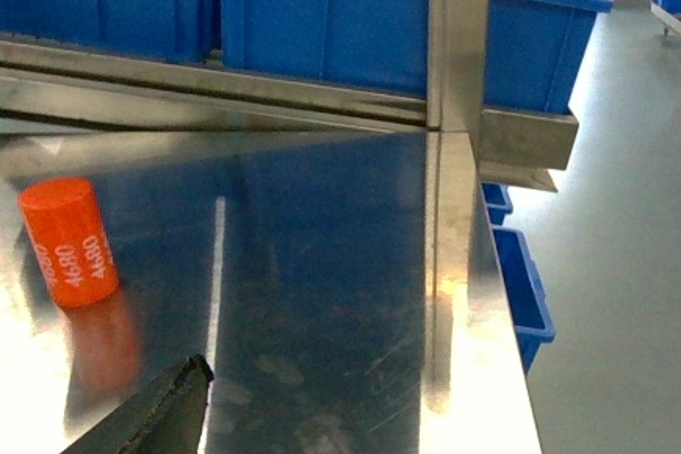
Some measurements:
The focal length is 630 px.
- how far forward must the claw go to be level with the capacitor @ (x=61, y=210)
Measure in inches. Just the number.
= 11
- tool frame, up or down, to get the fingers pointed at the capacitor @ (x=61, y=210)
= down
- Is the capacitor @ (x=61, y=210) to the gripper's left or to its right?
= left
